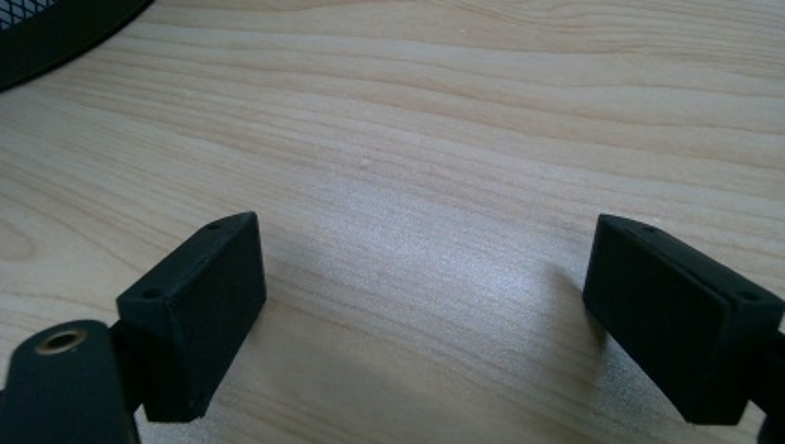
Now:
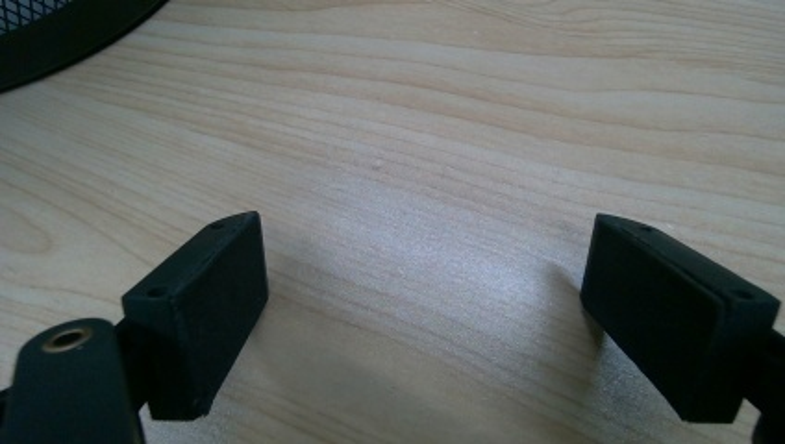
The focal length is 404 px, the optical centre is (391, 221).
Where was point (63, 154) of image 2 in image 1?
[47, 159]
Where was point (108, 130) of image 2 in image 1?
[92, 134]
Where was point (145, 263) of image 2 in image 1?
[131, 268]
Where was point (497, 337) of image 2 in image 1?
[485, 334]
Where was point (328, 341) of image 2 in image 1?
[317, 342]
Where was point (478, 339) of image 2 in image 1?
[467, 337]
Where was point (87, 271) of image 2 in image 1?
[73, 276]
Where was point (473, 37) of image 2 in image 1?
[459, 35]
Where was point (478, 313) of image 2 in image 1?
[467, 311]
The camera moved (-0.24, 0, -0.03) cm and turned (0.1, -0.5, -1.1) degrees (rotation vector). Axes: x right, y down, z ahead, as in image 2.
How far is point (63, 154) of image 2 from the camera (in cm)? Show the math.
Match in image 1: (47, 159)
Lens distortion: small
Without the rotation = (47, 159) rotated by (-0.1, 0.5, 1.1) degrees = (54, 154)
Parallax in x = 54 - 63 = -9 px, too small to triangulate
Estimated depth ≈ 12.0 cm
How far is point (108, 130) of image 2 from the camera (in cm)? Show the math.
Match in image 1: (92, 134)
Lens distortion: small
Without the rotation = (92, 134) rotated by (-0.1, 0.5, 1.1) degrees = (99, 130)
Parallax in x = 99 - 108 = -9 px, too small to triangulate
Estimated depth ≈ 12.4 cm
